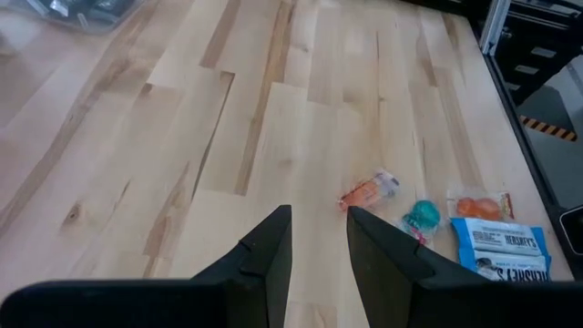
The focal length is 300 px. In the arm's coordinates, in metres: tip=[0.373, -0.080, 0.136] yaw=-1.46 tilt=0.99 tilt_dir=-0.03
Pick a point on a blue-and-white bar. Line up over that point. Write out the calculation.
Blue-and-white bar: pixel (501, 246)
Spot straight below the gripper: (270, 299)
Offset right in the picture: about 0.211 m
Offset up in the picture: about 0.050 m
Picture right, in the arm's axes = (cos(yaw), sin(yaw)) = (cos(-1.46), sin(-1.46)) = (0.111, -0.994)
Picture up, in the arm's axes = (-sin(yaw), cos(yaw)) = (0.994, 0.111)
Move = offset right * picture right + offset up * picture up = 0.211 * (0.111, -0.994) + 0.050 * (0.994, 0.111) = (0.073, -0.204) m
Target = tip + move = (0.373, -0.080) + (0.073, -0.204) = (0.446, -0.284) m
Length of the move = sqrt(0.073^2 + (-0.204)^2) = 0.217 m
Lined up before the move (within 0.02 m)? 0.217 >= 0.02, so no
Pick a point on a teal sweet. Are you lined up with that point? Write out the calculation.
Teal sweet: pixel (421, 217)
Spot straight below the gripper: (270, 299)
Offset right in the picture: about 0.137 m
Offset up in the picture: about 0.074 m
Picture right, in the arm's axes = (cos(yaw), sin(yaw)) = (cos(-1.46), sin(-1.46)) = (0.111, -0.994)
Picture up, in the arm's axes = (-sin(yaw), cos(yaw)) = (0.994, 0.111)
Move = offset right * picture right + offset up * picture up = 0.137 * (0.111, -0.994) + 0.074 * (0.994, 0.111) = (0.089, -0.128) m
Target = tip + move = (0.373, -0.080) + (0.089, -0.128) = (0.462, -0.208) m
Length of the move = sqrt(0.089^2 + (-0.128)^2) = 0.156 m
Lined up (within 0.02 m)? 0.156 >= 0.02, so no
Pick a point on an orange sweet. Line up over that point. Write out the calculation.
Orange sweet: pixel (370, 190)
Spot straight below the gripper: (270, 299)
Offset right in the picture: about 0.092 m
Offset up in the picture: about 0.101 m
Picture right, in the arm's axes = (cos(yaw), sin(yaw)) = (cos(-1.46), sin(-1.46)) = (0.111, -0.994)
Picture up, in the arm's axes = (-sin(yaw), cos(yaw)) = (0.994, 0.111)
Move = offset right * picture right + offset up * picture up = 0.092 * (0.111, -0.994) + 0.101 * (0.994, 0.111) = (0.111, -0.080) m
Target = tip + move = (0.373, -0.080) + (0.111, -0.080) = (0.484, -0.160) m
Length of the move = sqrt(0.111^2 + (-0.080)^2) = 0.137 m
Lined up before the move (within 0.02 m)? 0.137 >= 0.02, so no
